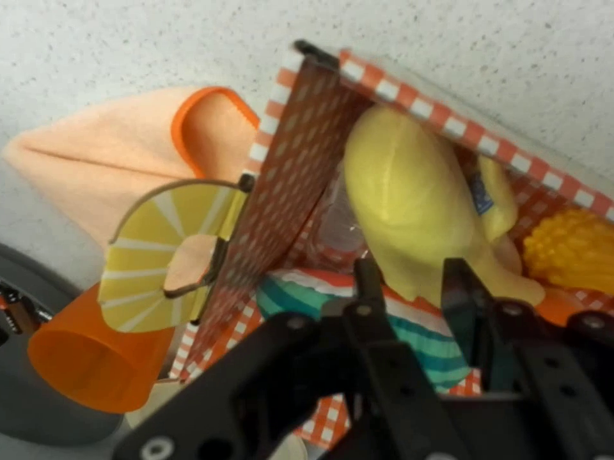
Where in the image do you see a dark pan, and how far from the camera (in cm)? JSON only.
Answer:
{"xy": [6, 390], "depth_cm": 43.4}

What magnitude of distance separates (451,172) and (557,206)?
0.083 meters

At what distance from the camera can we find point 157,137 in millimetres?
262

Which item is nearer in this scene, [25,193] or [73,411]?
[25,193]

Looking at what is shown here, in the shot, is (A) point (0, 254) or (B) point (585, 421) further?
(A) point (0, 254)

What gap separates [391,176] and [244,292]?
0.116 meters

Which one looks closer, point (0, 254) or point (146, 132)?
point (146, 132)

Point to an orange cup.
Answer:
(95, 352)

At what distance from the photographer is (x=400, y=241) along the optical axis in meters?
0.172

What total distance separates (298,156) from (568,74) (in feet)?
0.417

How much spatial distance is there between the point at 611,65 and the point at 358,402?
7.29 inches

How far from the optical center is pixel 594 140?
216 mm

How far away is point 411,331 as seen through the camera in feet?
0.618

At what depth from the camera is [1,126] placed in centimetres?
29.5

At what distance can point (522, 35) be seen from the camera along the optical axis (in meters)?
0.199

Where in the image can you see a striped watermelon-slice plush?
(433, 352)

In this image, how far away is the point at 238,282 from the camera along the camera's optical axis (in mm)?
219

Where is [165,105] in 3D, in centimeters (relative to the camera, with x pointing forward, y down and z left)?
(25.4, -6.7, 7.6)

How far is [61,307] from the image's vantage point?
1.111ft

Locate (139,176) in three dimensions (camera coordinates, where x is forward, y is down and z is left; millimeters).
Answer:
(275, -31, 97)

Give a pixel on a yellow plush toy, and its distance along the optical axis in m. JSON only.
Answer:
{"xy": [408, 192], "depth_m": 0.162}
